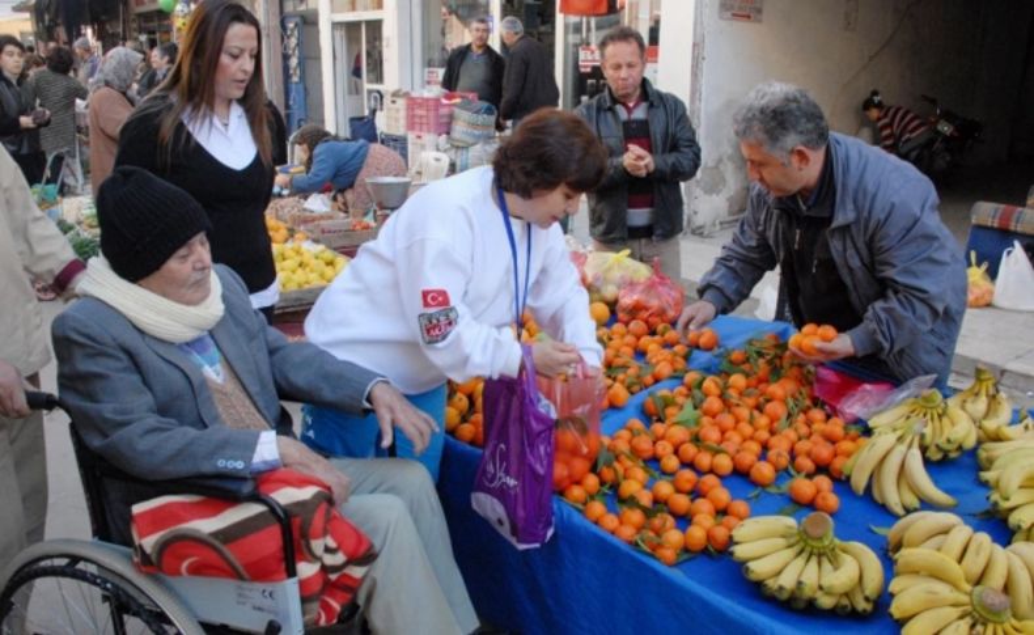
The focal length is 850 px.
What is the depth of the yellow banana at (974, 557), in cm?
166.6
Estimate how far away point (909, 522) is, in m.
1.851
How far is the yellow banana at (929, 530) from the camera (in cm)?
179.4
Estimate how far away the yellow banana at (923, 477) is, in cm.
202.7
